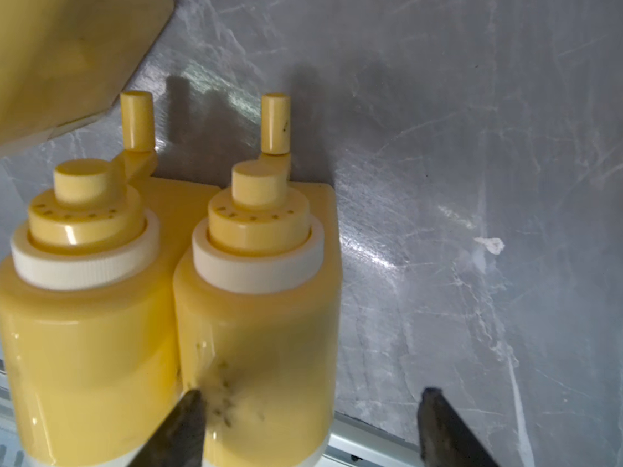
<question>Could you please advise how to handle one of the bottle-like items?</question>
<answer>Grip its body gently, keeping it upright</answer>
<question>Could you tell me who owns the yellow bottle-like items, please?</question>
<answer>I can't tell from the photo</answer>
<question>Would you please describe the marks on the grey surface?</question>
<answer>It has thin, light scratches and whitish smudges scattered across it.</answer>
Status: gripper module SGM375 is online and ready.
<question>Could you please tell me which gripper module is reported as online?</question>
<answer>The gripper module reported as online is SGM375.</answer>
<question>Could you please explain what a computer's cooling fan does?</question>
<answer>It moves air through the computer to keep its parts from overheating.</answer>
<question>Which is closer to the camera if you compare the point located at [259, 322] and pixel [465, 382]? Answer in a sentence.</question>
<answer>The nearer to the camera, of the point located at [259, 322] and pixel [465, 382], is the point located at [259, 322].</answer>
